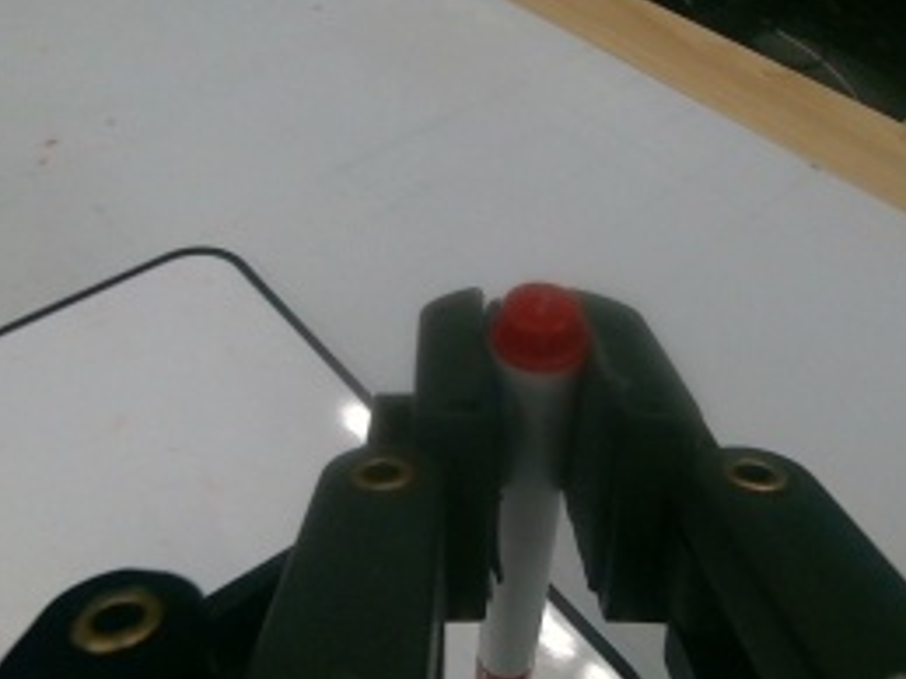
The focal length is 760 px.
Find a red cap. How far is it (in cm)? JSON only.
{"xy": [540, 330], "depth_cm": 8.8}
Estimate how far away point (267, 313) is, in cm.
23.8
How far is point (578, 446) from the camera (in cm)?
9.0
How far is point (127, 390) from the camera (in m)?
0.215
